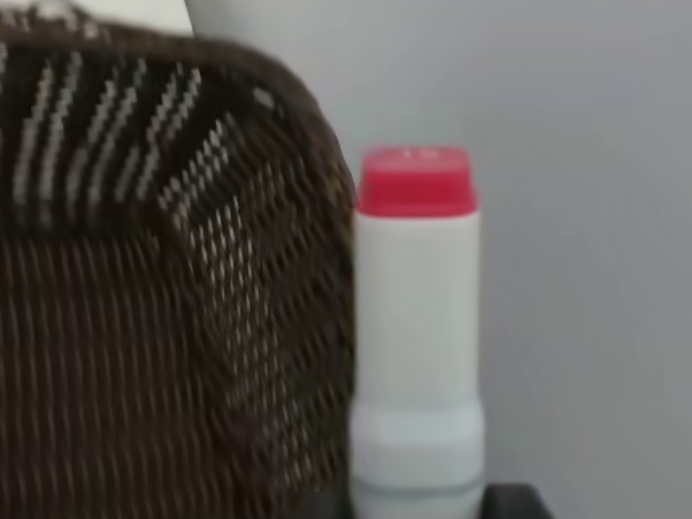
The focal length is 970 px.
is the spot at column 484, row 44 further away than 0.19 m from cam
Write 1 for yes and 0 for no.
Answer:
1
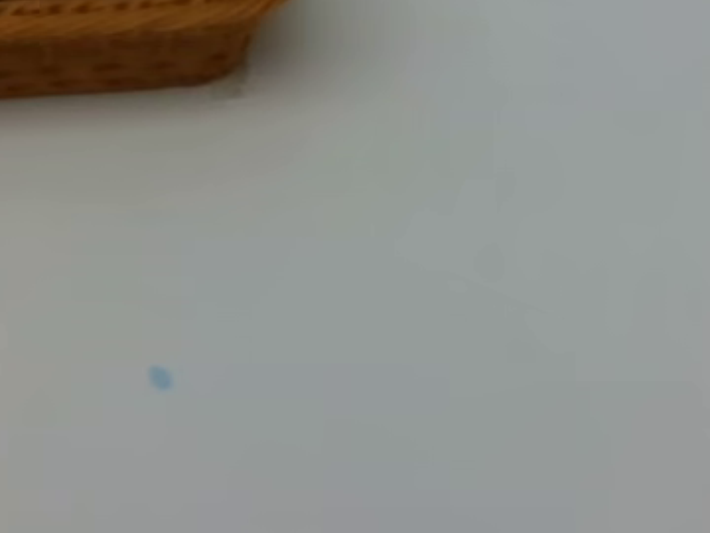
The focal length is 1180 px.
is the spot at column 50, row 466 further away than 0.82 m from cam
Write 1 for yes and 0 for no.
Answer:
0
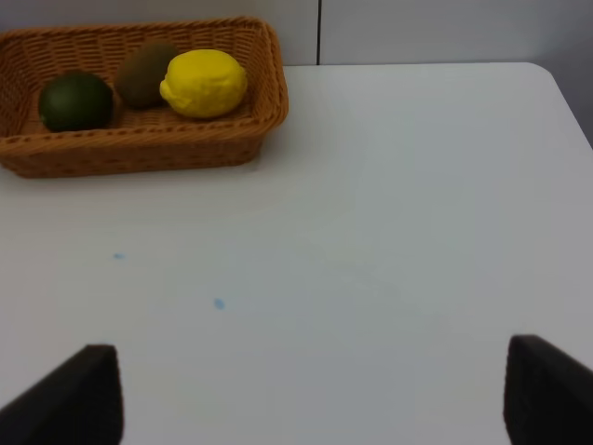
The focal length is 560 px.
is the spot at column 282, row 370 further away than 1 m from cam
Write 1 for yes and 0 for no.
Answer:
0
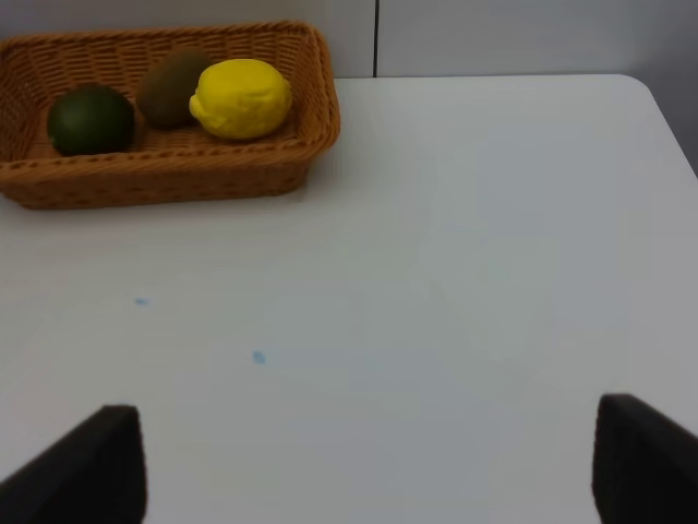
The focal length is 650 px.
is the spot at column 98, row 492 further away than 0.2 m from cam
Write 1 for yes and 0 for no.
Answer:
0
